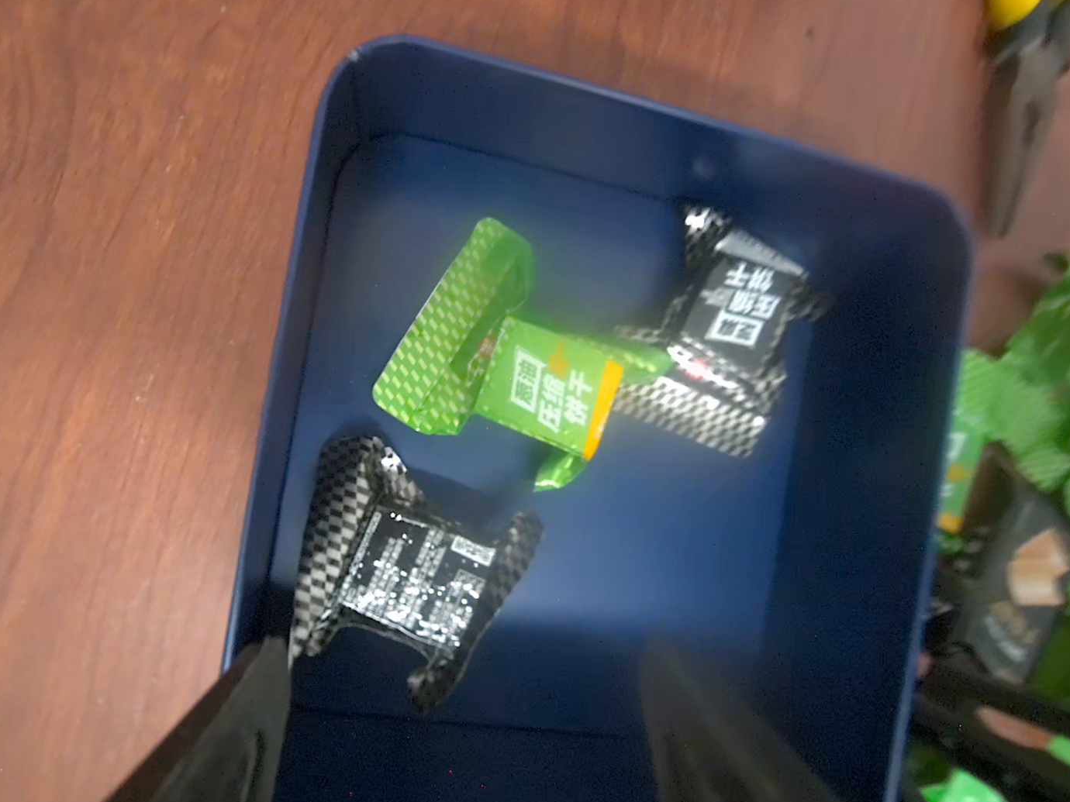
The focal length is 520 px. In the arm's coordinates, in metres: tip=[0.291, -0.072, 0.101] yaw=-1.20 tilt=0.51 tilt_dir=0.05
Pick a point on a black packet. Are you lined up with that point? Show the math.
Black packet: at (399, 573)
Going straight down, the gripper lands at: (432, 533)
Offset right in the picture ≈ -0.010 m
Offset up in the picture ≈ -0.011 m
Picture right, in the arm's axes = (cos(yaw), sin(yaw)) = (cos(-1.20), sin(-1.20)) = (0.362, -0.932)
Picture up, in the arm's axes = (-sin(yaw), cos(yaw)) = (0.932, 0.362)
Move = offset right * picture right + offset up * picture up = -0.010 * (0.362, -0.932) + (-0.011) * (0.932, 0.362) = (-0.014, 0.005) m
Goal = tip + move = (0.291, -0.072) + (-0.014, 0.005) = (0.277, -0.067) m
Distance to move = sqrt((-0.014)^2 + 0.005^2) = 0.015 m
Lined up (within 0.02 m)? 0.015 < 0.02, so yes
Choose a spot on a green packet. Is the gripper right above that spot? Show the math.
Green packet: at (477, 359)
Going straight down, the gripper lands at: (432, 533)
Offset right in the picture ≈ 0.016 m
Offset up in the picture ≈ 0.050 m
Picture right, in the arm's axes = (cos(yaw), sin(yaw)) = (cos(-1.20), sin(-1.20)) = (0.362, -0.932)
Picture up, in the arm's axes = (-sin(yaw), cos(yaw)) = (0.932, 0.362)
Move = offset right * picture right + offset up * picture up = 0.016 * (0.362, -0.932) + 0.050 * (0.932, 0.362) = (0.052, 0.003) m
Goal = tip + move = (0.291, -0.072) + (0.052, 0.003) = (0.343, -0.069) m
Distance to move = sqrt(0.052^2 + 0.003^2) = 0.052 m
Lined up (within 0.02 m)? 0.052 >= 0.02, so no
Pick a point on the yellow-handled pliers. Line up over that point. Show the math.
Yellow-handled pliers: at (1035, 11)
Going straight down, the gripper lands at: (432, 533)
Offset right in the picture ≈ 0.241 m
Offset up in the picture ≈ 0.181 m
Picture right, in the arm's axes = (cos(yaw), sin(yaw)) = (cos(-1.20), sin(-1.20)) = (0.362, -0.932)
Picture up, in the arm's axes = (-sin(yaw), cos(yaw)) = (0.932, 0.362)
Move = offset right * picture right + offset up * picture up = 0.241 * (0.362, -0.932) + 0.181 * (0.932, 0.362) = (0.256, -0.159) m
Goal = tip + move = (0.291, -0.072) + (0.256, -0.159) = (0.547, -0.231) m
Distance to move = sqrt(0.256^2 + (-0.159)^2) = 0.301 m
Already lined up (within 0.02 m)? 0.301 >= 0.02, so no
